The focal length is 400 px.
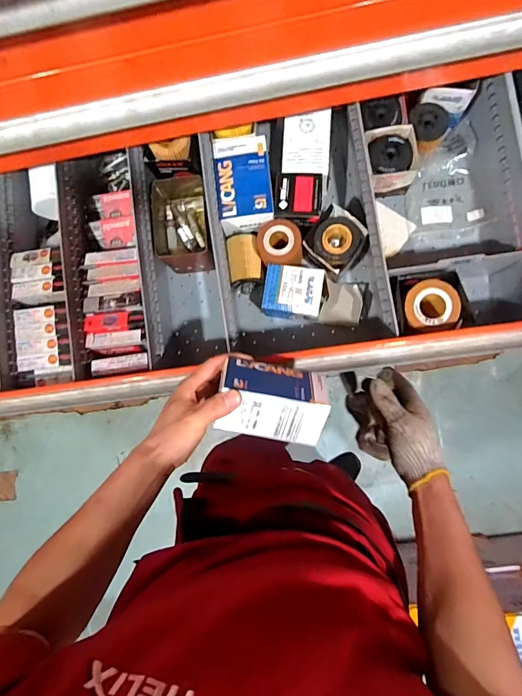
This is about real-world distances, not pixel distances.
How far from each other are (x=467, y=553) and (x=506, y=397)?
1203 millimetres

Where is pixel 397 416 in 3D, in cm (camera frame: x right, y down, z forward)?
(18.8, 9.4, 55.1)

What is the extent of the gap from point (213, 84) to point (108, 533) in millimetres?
549

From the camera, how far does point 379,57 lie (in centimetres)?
48.6

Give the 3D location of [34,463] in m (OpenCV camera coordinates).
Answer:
(-0.953, 0.488, 1.680)

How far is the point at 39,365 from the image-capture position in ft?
2.103

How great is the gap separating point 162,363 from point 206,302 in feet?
0.437

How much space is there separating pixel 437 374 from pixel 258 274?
1079mm

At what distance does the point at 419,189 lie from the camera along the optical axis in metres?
0.696

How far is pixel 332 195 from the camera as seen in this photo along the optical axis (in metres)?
0.711

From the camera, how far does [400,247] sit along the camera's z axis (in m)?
0.685

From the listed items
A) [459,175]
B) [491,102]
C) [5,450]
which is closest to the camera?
[491,102]

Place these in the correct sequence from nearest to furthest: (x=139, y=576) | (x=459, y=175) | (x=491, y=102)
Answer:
(x=139, y=576) < (x=491, y=102) < (x=459, y=175)

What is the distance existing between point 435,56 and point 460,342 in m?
0.368

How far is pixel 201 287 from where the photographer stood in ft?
2.370

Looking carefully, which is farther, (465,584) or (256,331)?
(256,331)

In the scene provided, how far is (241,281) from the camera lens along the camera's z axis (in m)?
0.679

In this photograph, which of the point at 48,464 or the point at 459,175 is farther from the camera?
the point at 48,464

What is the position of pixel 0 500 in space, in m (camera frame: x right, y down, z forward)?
(-1.085, 0.635, 1.665)

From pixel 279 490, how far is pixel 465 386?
3.982 feet

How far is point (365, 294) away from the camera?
26.55 inches

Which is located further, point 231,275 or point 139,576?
point 231,275

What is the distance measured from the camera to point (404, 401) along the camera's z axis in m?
0.585
